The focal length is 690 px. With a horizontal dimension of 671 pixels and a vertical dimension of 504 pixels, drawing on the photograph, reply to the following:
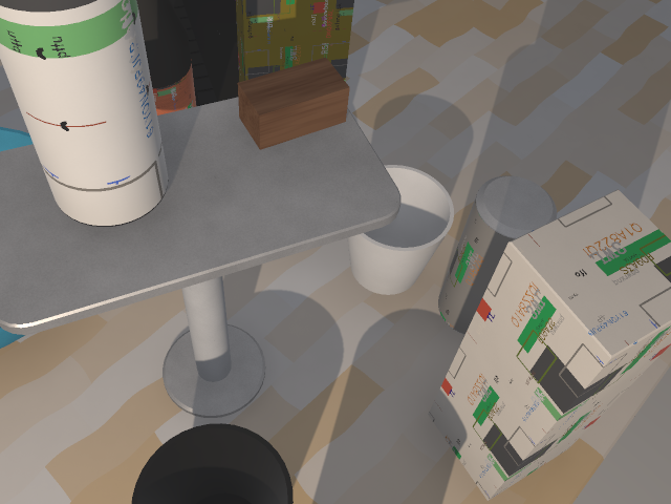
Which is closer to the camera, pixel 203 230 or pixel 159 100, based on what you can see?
pixel 203 230

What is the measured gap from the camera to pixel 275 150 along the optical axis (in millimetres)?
359

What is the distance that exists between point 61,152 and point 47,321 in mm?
72

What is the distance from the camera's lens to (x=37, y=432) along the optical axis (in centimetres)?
47.1

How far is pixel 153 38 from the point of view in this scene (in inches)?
19.02

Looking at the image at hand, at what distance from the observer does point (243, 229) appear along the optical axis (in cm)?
32.7

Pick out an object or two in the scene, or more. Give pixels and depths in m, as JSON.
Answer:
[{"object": "can", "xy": [488, 239], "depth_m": 0.448}, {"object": "box", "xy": [556, 339], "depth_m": 0.328}, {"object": "cup", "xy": [407, 230], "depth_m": 0.573}, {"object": "block", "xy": [293, 102], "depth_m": 0.346}]

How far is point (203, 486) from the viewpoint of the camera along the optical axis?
440mm

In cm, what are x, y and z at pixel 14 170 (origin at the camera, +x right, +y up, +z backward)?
(-15.6, 4.0, -33.8)

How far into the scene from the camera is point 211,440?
0.405m

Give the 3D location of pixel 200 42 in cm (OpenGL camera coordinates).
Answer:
(-13.7, 21.2, -70.4)

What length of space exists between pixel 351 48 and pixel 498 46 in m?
0.162

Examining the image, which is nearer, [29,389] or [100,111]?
[100,111]

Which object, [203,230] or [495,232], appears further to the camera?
[495,232]

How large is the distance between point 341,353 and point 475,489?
0.135 metres

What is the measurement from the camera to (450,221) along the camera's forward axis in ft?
1.665

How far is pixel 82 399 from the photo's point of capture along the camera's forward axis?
48.7cm

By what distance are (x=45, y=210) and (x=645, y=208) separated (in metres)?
0.521
